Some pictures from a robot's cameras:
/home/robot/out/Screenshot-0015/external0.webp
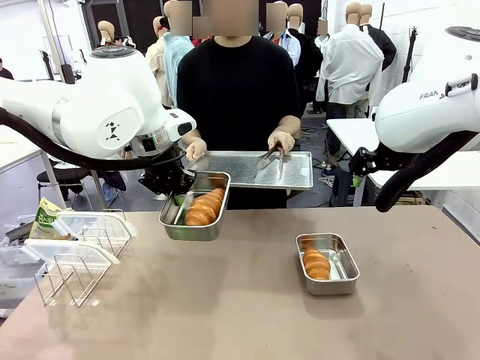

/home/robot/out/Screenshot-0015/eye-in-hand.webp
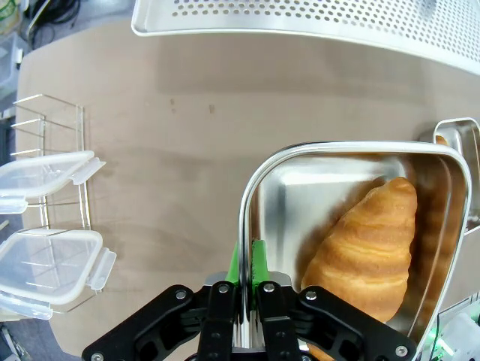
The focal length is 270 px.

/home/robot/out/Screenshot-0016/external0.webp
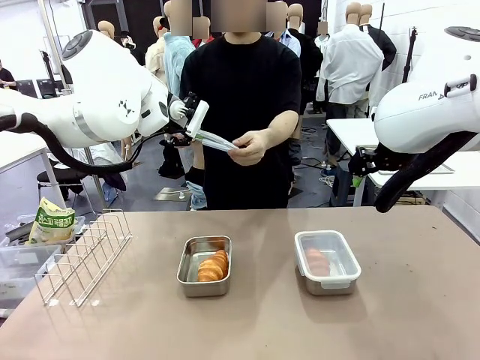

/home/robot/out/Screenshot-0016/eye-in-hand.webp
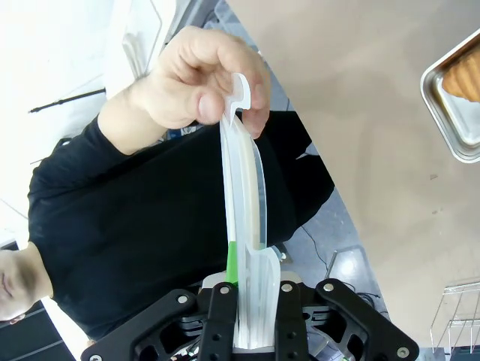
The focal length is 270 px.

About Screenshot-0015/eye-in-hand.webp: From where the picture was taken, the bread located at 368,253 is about 14.1 centimeters away.
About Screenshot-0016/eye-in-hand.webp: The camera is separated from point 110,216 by 45.6 centimeters.
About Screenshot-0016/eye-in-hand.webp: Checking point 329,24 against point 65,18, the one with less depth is point 329,24.
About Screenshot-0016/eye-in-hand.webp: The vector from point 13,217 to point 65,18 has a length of 302.5 centimeters.
